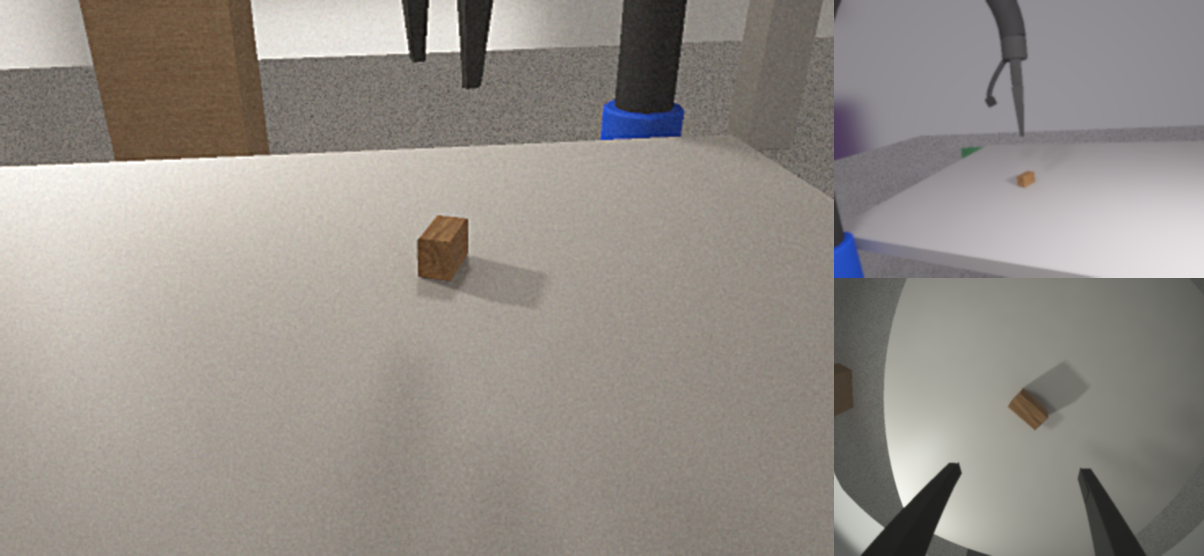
Query: In this picture, how far from the camera is the spot at pixel [953, 513]? [meters] No need to be exact.
Result: 0.35 m.
Query: Would you say the spot at pixel [1040, 443] lies more than 0.5 m from where the camera is?
Result: No.
Query: Which lies at a shorter distance from the camera: the block at pixel [1028, 409] or the spot at pixel [1042, 534]?
Result: The block at pixel [1028, 409].
Query: how far between the block at pixel [1028, 409] and the spot at pixel [997, 350]
[meters] No need to be exact.
Result: 0.09 m.
